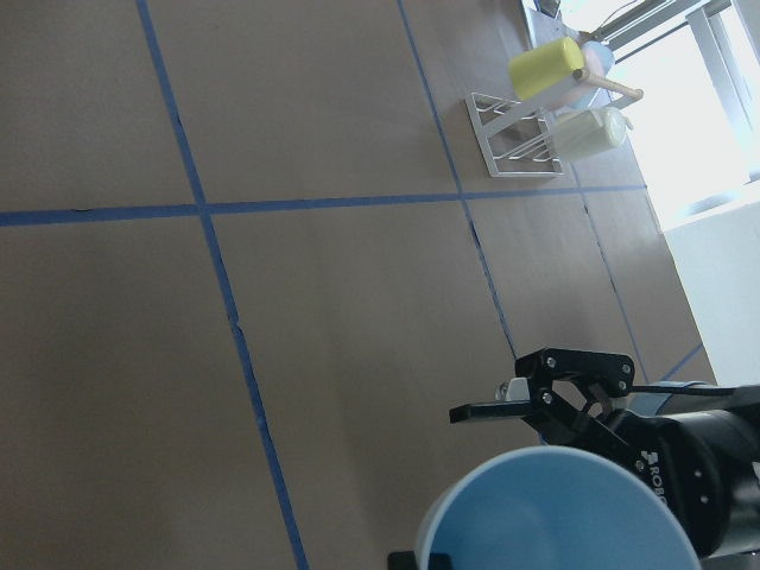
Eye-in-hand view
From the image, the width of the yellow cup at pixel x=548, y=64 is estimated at 6 cm.
